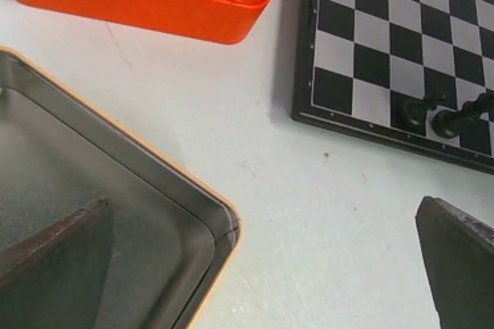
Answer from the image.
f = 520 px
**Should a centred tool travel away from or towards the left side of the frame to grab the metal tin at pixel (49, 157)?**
towards

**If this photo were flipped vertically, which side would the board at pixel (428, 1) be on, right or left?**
right

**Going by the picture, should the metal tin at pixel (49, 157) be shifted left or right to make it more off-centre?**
left

